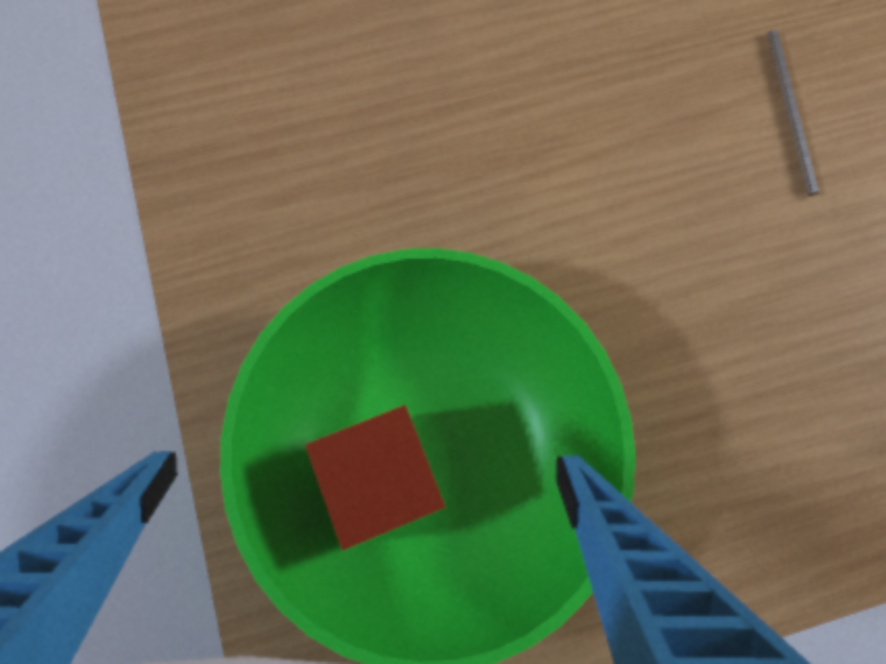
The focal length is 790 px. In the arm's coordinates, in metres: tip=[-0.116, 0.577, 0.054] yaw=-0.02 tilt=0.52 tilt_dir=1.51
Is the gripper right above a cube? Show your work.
Cube: at (375, 476)
Going straight down, the gripper lands at: (376, 476)
Error right in the image ≈ 0.000 m
Error up in the image ≈ 0.000 m
Image right, in the arm's axes = (cos(yaw), sin(yaw)) = (cos(-0.02), sin(-0.02)) = (1.000, -0.020)
Image up, in the arm's axes = (-sin(yaw), cos(yaw)) = (0.020, 1.000)
Move = error right * image right + error up * image up = 0.000 * (1.000, -0.020) + 0.000 * (0.020, 1.000) = (0.000, 0.000) m
New position = tip + move = (-0.116, 0.577) + (0.000, 0.000) = (-0.116, 0.577) m
Distance to move = sqrt(0.000^2 + 0.000^2) = 0.000 m
Lined up (within 0.02 m)? 0.000 < 0.02, so yes
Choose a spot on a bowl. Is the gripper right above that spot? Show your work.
Bowl: at (479, 431)
Going straight down, the gripper lands at: (376, 476)
Error right in the image ≈ 0.030 m
Error up in the image ≈ 0.015 m
Image right, in the arm's axes = (cos(yaw), sin(yaw)) = (cos(-0.02), sin(-0.02)) = (1.000, -0.020)
Image up, in the arm's axes = (-sin(yaw), cos(yaw)) = (0.020, 1.000)
Move = error right * image right + error up * image up = 0.030 * (1.000, -0.020) + 0.015 * (0.020, 1.000) = (0.030, 0.014) m
New position = tip + move = (-0.116, 0.577) + (0.030, 0.014) = (-0.086, 0.591) m
Distance to move = sqrt(0.030^2 + 0.014^2) = 0.033 m
Lined up (within 0.02 m)? 0.033 >= 0.02, so no
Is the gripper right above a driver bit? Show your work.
Driver bit: at (793, 114)
Going straight down, the gripper lands at: (376, 476)
Error right in the image ≈ 0.140 m
Error up in the image ≈ 0.123 m
Image right, in the arm's axes = (cos(yaw), sin(yaw)) = (cos(-0.02), sin(-0.02)) = (1.000, -0.020)
Image up, in the arm's axes = (-sin(yaw), cos(yaw)) = (0.020, 1.000)
Move = error right * image right + error up * image up = 0.140 * (1.000, -0.020) + 0.123 * (0.020, 1.000) = (0.142, 0.120) m
New position = tip + move = (-0.116, 0.577) + (0.142, 0.120) = (0.026, 0.697) m
Distance to move = sqrt(0.142^2 + 0.120^2) = 0.186 m
Lined up (within 0.02 m)? 0.186 >= 0.02, so no
